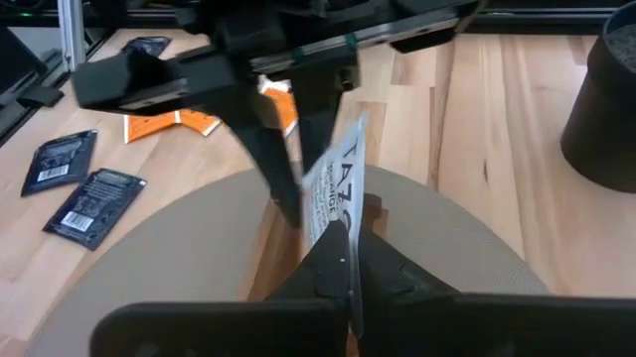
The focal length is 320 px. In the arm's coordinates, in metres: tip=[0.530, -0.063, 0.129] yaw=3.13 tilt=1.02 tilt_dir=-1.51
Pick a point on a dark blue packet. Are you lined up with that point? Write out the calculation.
Dark blue packet: pixel (86, 216)
Spot straight below the gripper: (345, 235)
Error right in the image ≈ -0.234 m
Error up in the image ≈ 0.099 m
Image right, in the arm's axes = (cos(yaw), sin(yaw)) = (cos(3.13), sin(3.13)) = (-1.000, 0.012)
Image up, in the arm's axes = (-sin(yaw), cos(yaw)) = (-0.012, -1.000)
Move = error right × image right + error up × image up = -0.234 × (-1.000, 0.012) + 0.099 × (-0.012, -1.000) = (0.233, -0.102) m
New position = tip + move = (0.530, -0.063) + (0.233, -0.102) = (0.763, -0.165) m
Length of the move = √(0.233² + (-0.102)²) = 0.254 m
Lined up (within 0.02 m)? 0.254 ≥ 0.02, so no
